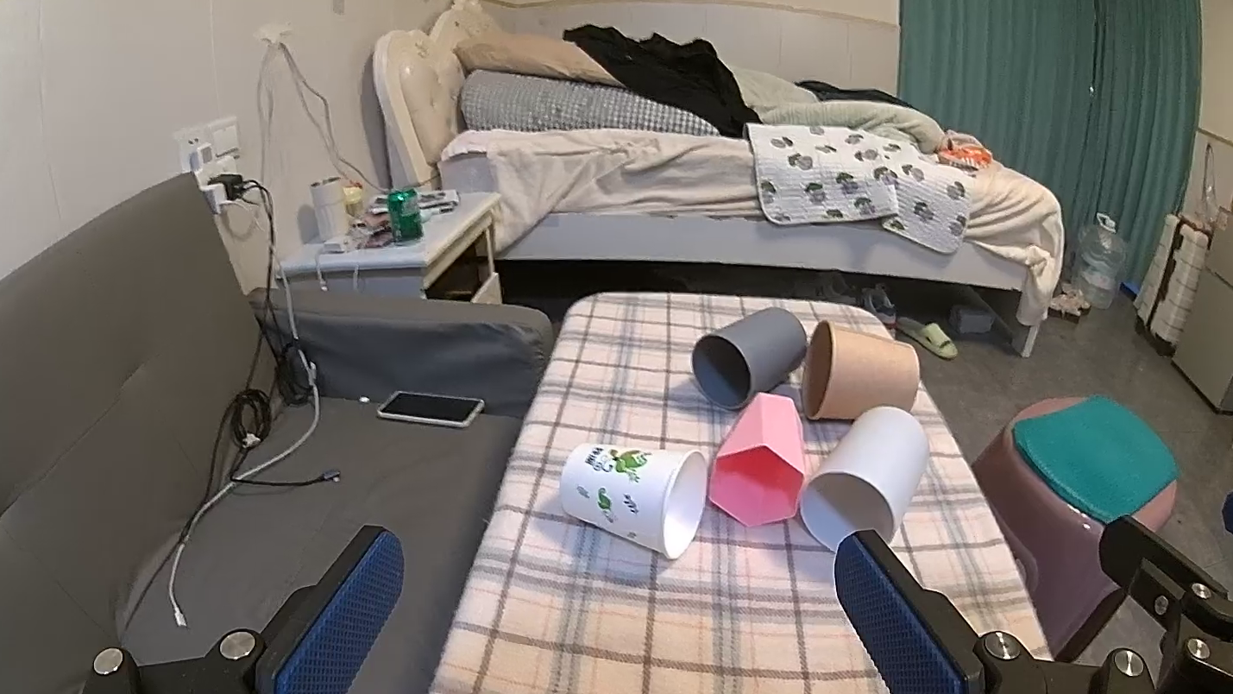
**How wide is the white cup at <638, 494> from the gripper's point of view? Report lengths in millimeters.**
around 58 mm

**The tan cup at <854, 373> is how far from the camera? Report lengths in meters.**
around 0.406 m

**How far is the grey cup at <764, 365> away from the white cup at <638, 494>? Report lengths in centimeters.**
around 19.4 cm

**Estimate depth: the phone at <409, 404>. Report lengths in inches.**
around 31.7 in

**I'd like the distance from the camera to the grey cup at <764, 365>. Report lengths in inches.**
around 17.6 in

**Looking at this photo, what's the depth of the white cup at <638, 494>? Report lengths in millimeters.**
around 313 mm

